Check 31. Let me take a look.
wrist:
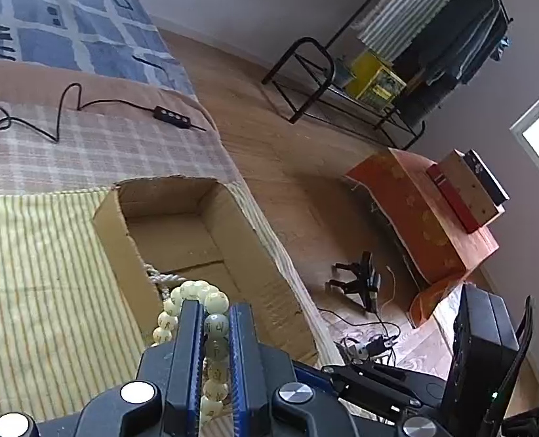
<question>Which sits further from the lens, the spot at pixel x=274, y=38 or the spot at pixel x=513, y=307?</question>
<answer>spot at pixel x=513, y=307</answer>
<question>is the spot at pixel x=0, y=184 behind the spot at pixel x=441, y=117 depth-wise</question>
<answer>No</answer>
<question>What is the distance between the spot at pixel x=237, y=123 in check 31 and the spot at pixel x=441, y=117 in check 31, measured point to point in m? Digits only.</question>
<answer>2.28</answer>
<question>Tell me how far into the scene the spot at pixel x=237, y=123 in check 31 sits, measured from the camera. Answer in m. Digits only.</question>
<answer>1.60</answer>
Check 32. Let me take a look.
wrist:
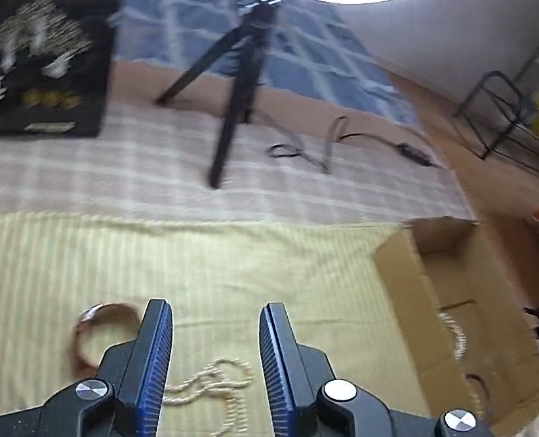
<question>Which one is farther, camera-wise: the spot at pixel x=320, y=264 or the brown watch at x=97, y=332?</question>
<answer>spot at pixel x=320, y=264</answer>
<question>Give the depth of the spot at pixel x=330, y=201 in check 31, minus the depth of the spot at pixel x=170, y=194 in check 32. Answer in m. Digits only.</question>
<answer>1.32</answer>
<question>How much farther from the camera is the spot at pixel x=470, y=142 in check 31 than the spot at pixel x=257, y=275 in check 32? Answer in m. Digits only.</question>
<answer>2.68</answer>
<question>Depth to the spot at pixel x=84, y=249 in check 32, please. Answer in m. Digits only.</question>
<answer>0.30</answer>
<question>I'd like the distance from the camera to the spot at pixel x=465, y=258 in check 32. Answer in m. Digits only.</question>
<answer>0.50</answer>
